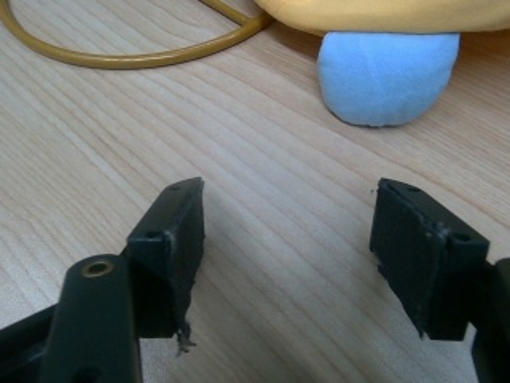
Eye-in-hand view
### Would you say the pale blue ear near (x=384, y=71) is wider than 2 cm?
Yes

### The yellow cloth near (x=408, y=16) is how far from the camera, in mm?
111

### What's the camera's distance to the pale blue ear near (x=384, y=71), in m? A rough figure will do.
0.12

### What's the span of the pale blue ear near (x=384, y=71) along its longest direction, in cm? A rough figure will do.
4

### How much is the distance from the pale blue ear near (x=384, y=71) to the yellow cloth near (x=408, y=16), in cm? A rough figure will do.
2

